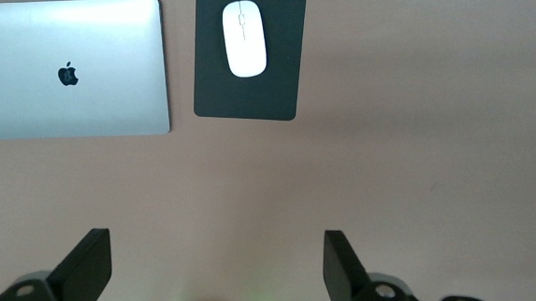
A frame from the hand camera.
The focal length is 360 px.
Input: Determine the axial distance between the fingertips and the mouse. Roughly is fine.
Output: Approximately 374mm
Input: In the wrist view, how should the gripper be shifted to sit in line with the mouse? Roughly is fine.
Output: Right by 13mm, up by 167mm
